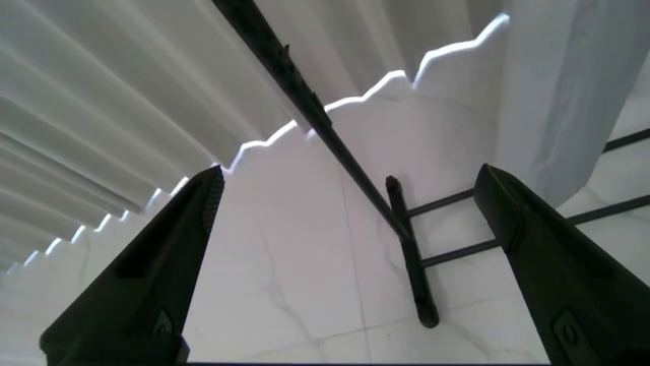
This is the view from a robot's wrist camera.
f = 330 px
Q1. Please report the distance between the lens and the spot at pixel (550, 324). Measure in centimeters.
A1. 14.6

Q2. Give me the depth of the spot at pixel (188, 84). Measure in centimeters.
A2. 112.2

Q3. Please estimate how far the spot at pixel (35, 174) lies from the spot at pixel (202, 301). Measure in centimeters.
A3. 88.5

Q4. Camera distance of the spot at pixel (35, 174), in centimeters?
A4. 127.9

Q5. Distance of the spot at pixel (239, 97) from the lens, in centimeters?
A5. 118.8

